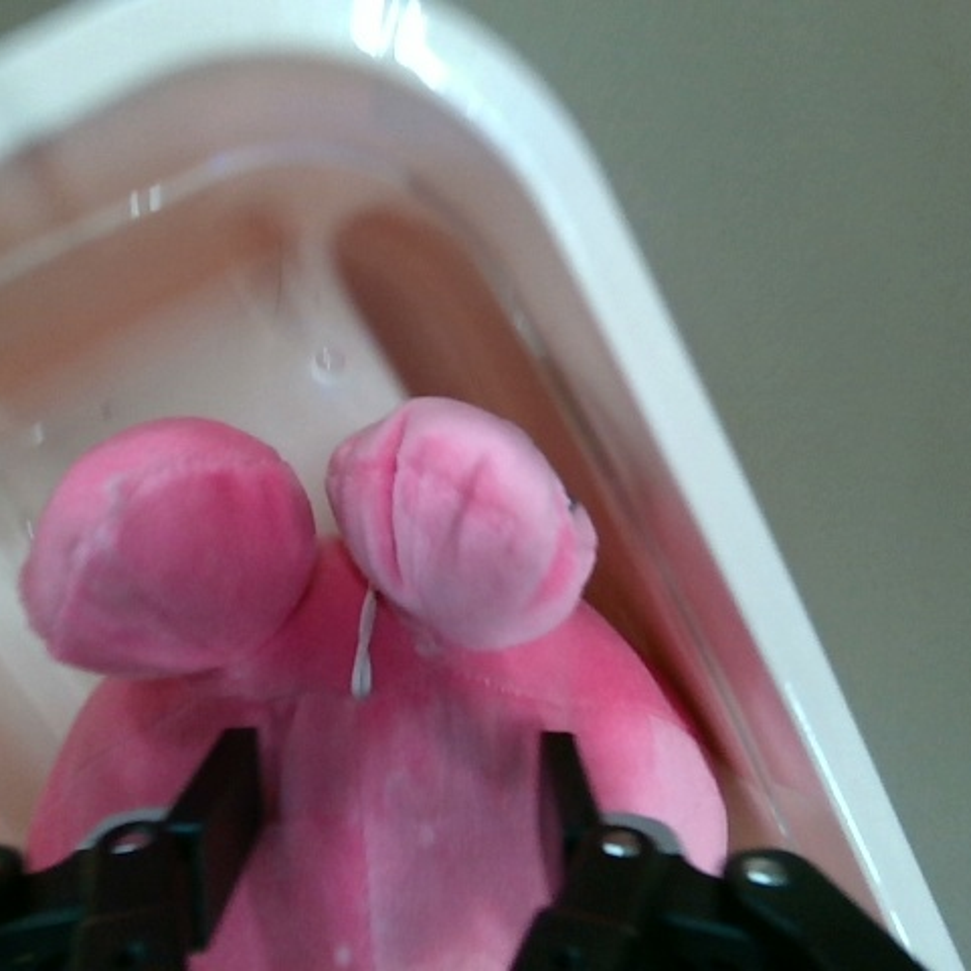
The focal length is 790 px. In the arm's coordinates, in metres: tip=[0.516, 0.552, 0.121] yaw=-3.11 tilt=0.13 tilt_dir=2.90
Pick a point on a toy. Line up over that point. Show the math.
Toy: at (399, 656)
Where the gripper would land: (404, 773)
Offset right in the picture ≈ 0.001 m
Offset up in the picture ≈ 0.024 m
Picture right, in the arm's axes = (cos(yaw), sin(yaw)) = (cos(-3.11), sin(-3.11)) = (-1.000, -0.032)
Picture up, in the arm's axes = (-sin(yaw), cos(yaw)) = (0.032, -1.000)
Move = offset right × picture right + offset up × picture up = 0.001 × (-1.000, -0.032) + 0.024 × (0.032, -1.000) = (0.000, -0.024) m
New position = tip + move = (0.516, 0.552) + (0.000, -0.024) = (0.516, 0.528) m
Distance to move = √(0.000² + (-0.024)²) = 0.024 m
Already lined up (within 0.02 m)? 0.024 ≥ 0.02, so no
